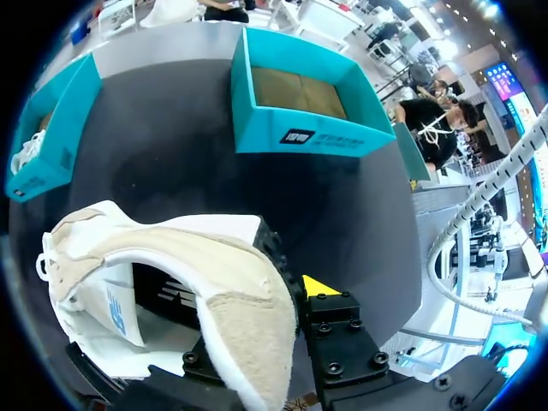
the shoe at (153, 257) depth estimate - 0.060m
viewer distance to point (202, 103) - 0.323m
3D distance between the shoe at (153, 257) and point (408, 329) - 1.634m
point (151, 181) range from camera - 0.262m
